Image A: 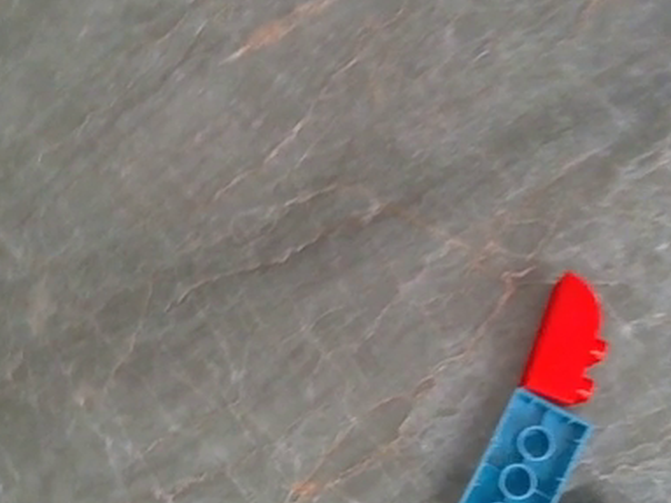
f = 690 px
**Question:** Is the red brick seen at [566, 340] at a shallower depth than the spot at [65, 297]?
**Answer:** yes

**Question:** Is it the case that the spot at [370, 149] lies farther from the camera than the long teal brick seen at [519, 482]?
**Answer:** yes

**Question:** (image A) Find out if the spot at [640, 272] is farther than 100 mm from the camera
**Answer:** yes

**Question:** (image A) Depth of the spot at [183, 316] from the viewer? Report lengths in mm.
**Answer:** 308

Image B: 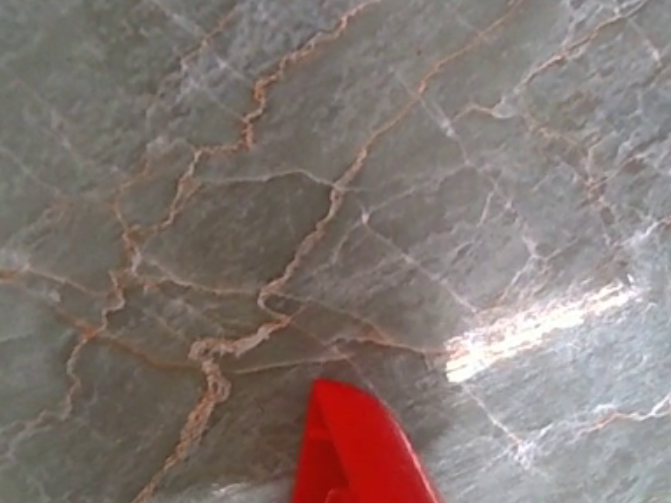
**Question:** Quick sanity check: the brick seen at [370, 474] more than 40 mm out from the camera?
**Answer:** yes

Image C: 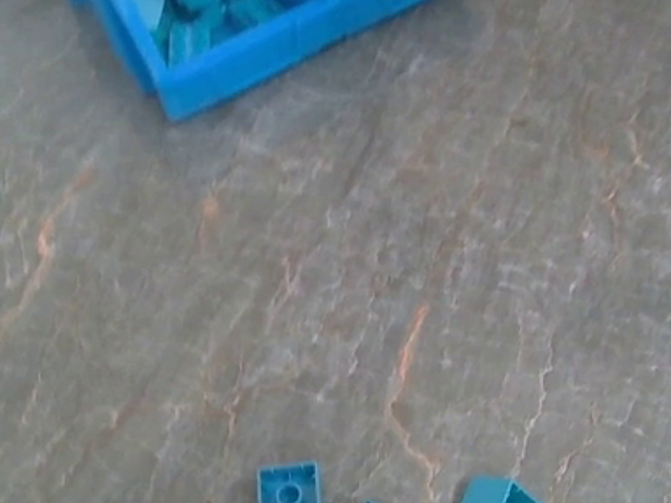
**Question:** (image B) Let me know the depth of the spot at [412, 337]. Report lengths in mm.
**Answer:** 101

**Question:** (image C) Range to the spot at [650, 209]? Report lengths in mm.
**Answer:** 465

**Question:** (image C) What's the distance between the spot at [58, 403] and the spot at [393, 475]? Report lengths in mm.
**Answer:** 202

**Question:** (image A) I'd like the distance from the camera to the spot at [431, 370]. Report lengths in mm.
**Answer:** 285

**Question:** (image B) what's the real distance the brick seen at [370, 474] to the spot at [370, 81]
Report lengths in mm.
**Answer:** 49

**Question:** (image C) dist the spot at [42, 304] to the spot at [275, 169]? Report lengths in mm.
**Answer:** 180

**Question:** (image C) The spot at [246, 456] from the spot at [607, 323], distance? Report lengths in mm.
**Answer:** 234

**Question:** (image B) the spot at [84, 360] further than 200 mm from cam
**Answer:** no

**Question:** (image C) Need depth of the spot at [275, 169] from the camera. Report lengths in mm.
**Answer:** 509

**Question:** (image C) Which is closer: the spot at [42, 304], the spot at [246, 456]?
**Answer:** spot at [246, 456]

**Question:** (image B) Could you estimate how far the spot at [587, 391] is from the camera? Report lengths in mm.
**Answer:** 109

